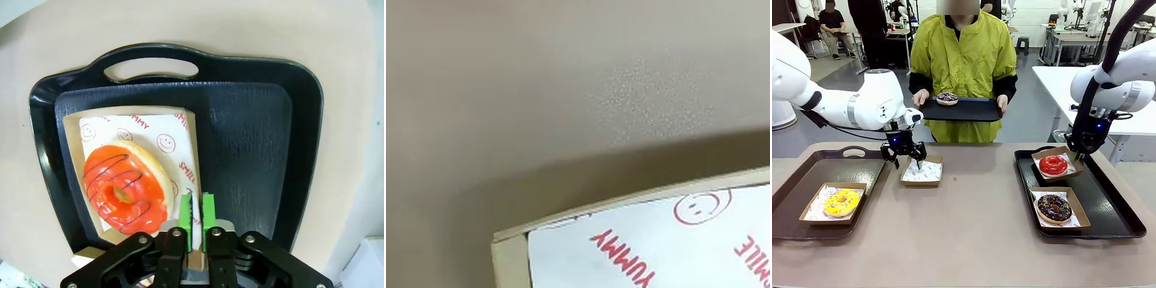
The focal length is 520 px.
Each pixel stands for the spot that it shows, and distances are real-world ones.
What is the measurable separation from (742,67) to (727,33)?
0.011 meters

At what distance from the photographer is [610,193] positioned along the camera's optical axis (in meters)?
0.151

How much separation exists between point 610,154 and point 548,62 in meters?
0.032

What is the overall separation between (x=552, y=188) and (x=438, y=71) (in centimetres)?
4.6

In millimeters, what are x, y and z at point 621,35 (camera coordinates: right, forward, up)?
(12, 146, 31)

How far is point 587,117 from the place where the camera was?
0.148 meters

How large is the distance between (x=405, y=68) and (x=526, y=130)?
0.038m

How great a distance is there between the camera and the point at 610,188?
5.93 inches

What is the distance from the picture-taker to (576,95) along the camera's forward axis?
0.146m

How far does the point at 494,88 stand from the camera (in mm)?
143

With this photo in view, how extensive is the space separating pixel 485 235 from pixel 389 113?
4.5cm

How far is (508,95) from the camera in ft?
0.472

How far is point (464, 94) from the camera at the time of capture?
14.2 cm

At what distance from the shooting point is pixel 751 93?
0.154 m

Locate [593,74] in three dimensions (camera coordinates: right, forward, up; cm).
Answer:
(0.4, 14.6, 2.0)

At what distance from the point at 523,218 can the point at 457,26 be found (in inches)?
2.26

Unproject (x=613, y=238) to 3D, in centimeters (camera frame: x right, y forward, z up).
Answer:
(1.0, 14.8, -2.7)

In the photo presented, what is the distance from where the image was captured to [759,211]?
150 mm
